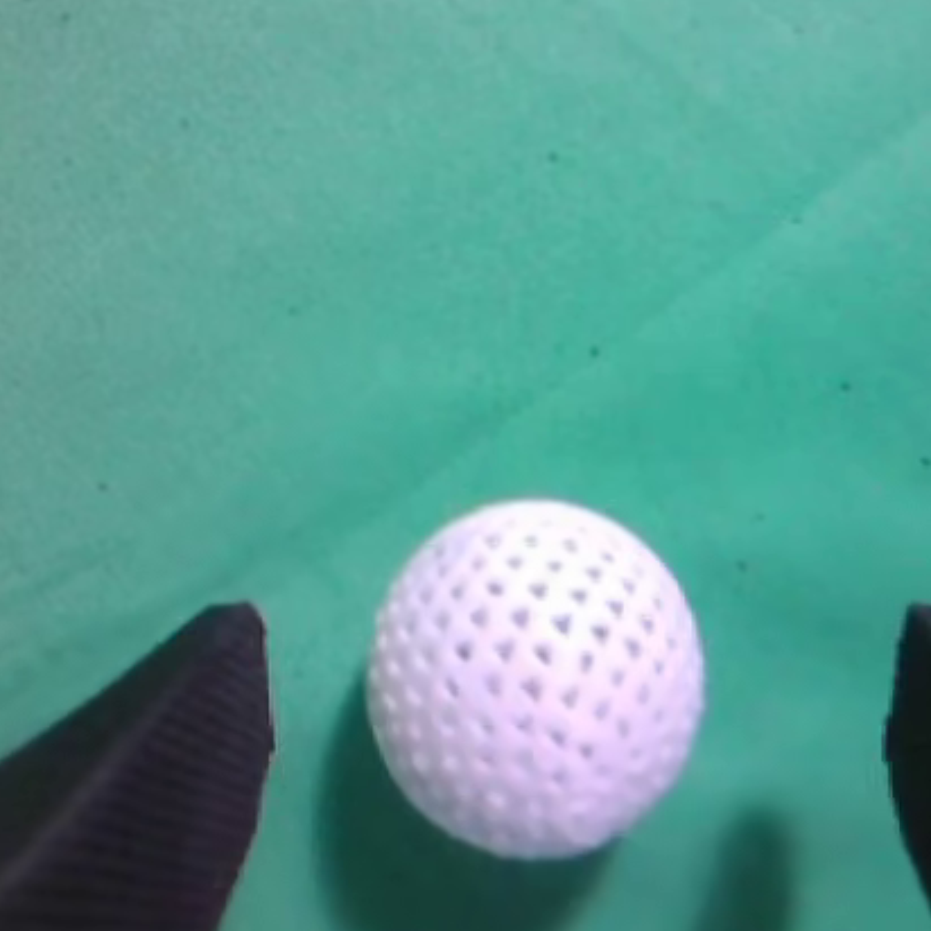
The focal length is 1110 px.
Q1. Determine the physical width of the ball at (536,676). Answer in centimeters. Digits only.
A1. 3.9

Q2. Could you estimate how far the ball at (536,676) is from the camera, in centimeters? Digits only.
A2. 12.0

